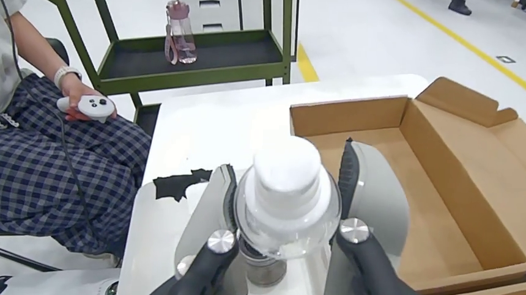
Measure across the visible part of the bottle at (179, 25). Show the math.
Actual span ≈ 21.7 cm
Edge pixels: (178, 1), (181, 62)
Span in pixels = √((181 − 178)² + (62 − 1)²) = 61 px
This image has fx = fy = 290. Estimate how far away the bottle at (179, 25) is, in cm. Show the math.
Distance = focal length × actual span / span in pixels = 290 × 21.7 / 61 = 103.2 cm
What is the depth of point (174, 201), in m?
0.35
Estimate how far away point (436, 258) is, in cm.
36.5
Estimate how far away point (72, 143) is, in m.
0.63
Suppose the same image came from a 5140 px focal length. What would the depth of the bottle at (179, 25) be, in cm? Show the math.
Distance = focal length × actual span / span in pixels = 5140 × 21.7 / 61 = 1828.5 cm
